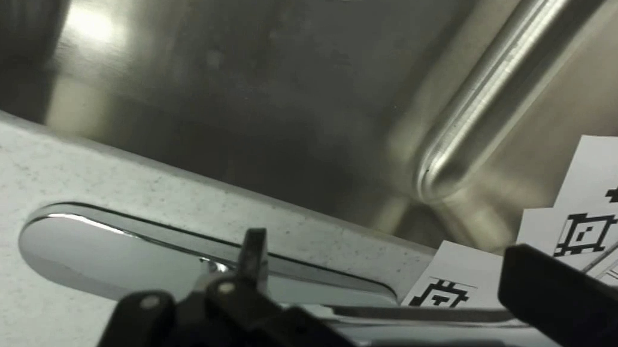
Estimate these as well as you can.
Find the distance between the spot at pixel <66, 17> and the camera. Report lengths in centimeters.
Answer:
32.0 cm
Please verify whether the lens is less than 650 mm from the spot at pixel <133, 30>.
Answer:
yep
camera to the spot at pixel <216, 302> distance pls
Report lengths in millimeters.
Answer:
108 mm
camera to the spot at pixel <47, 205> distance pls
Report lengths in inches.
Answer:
9.5 in
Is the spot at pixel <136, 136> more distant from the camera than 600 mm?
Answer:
nope
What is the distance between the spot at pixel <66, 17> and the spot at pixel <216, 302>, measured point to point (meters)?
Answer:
0.300 m
